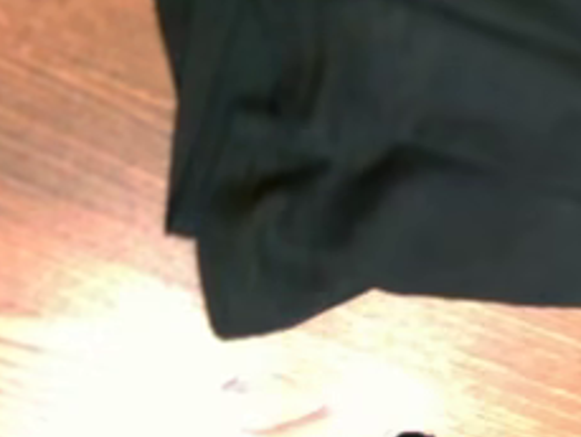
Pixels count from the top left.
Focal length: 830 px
Query: How far back from the lens is point [257, 176]? Tell me briefly.
Result: The camera's distance to point [257, 176] comes out to 30.1 cm.
Query: Guess how far point [209, 262] is from the lens. Tell me briefly.
Result: The distance between the lens and point [209, 262] is 31.2 cm.
Query: Compare point [234, 90] with point [26, 405]: which one is closer to the camera? Answer in a sentence.
Result: When point [234, 90] and point [26, 405] are compared by distance to the camera, the closer is point [234, 90].
Query: What is the distance between point [234, 90] and point [452, 293], measured point to point? Tell me briefly.
Result: distance from point [234, 90] to point [452, 293] is roughly 11.5 cm
